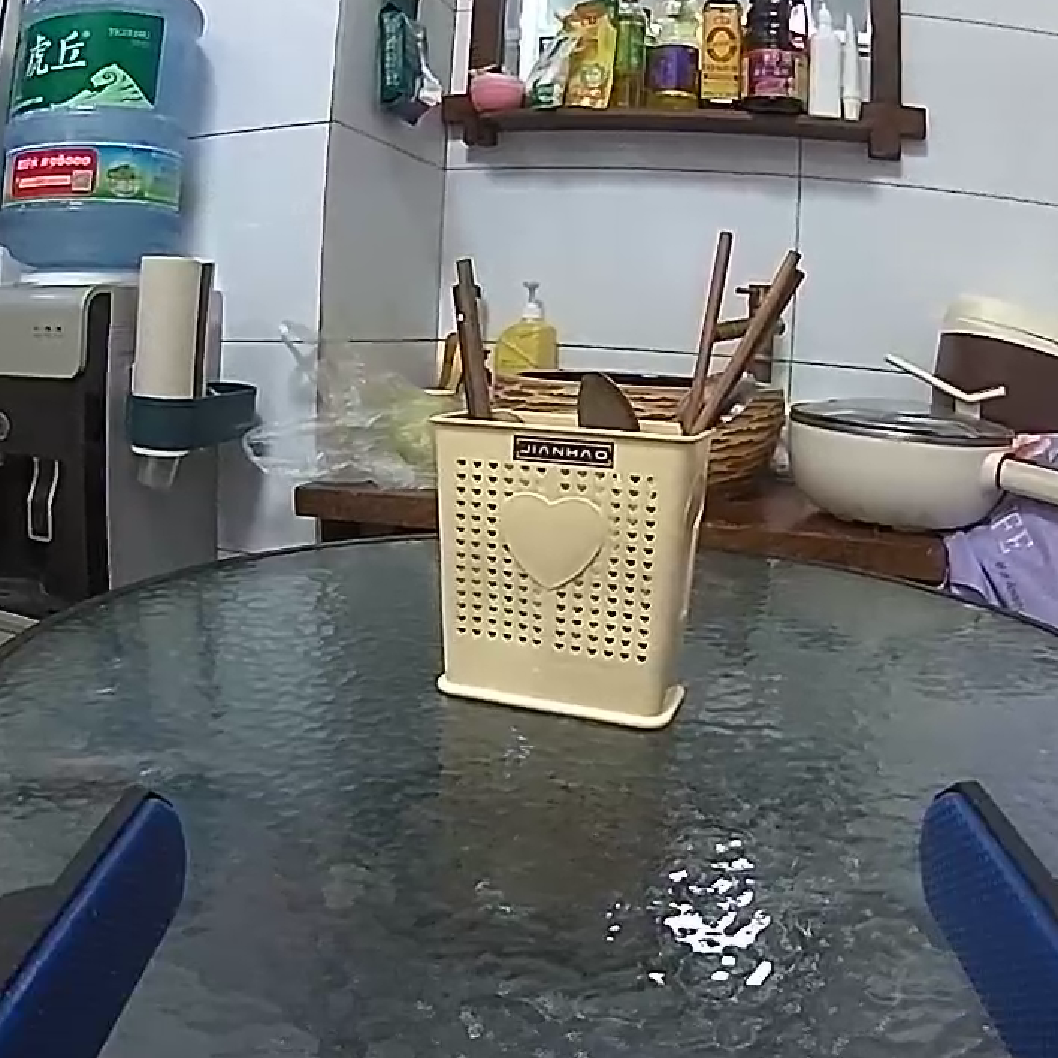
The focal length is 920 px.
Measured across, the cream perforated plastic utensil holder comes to 0.135m.
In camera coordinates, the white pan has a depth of 0.984m.
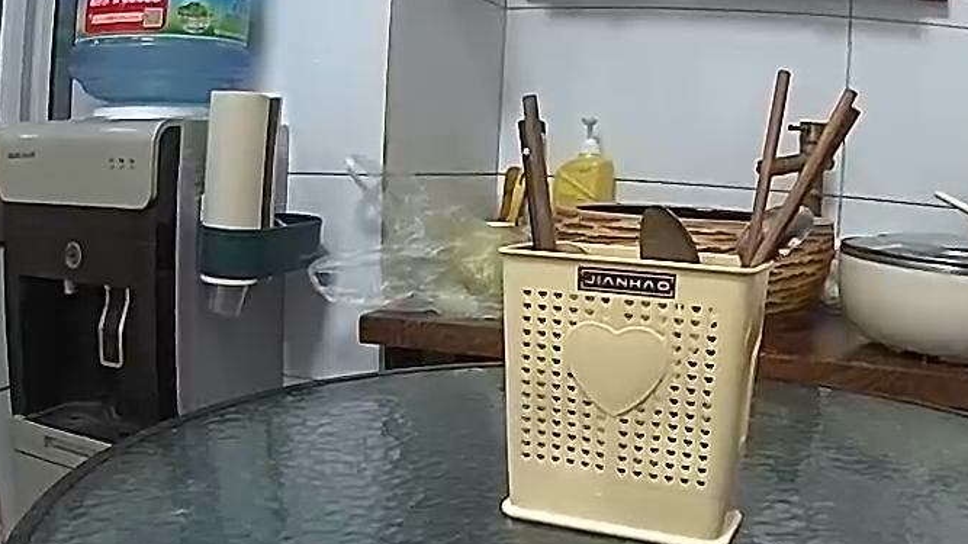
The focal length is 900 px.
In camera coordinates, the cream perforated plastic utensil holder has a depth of 0.472m.
